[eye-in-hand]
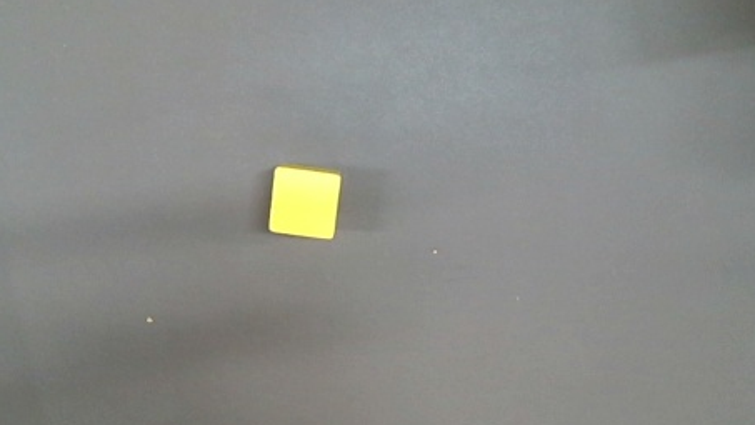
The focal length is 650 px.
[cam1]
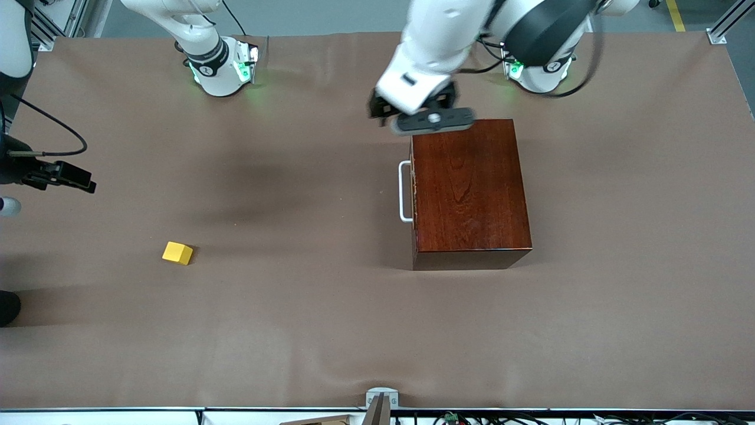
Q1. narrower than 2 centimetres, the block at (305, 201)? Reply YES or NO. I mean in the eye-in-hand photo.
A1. NO.

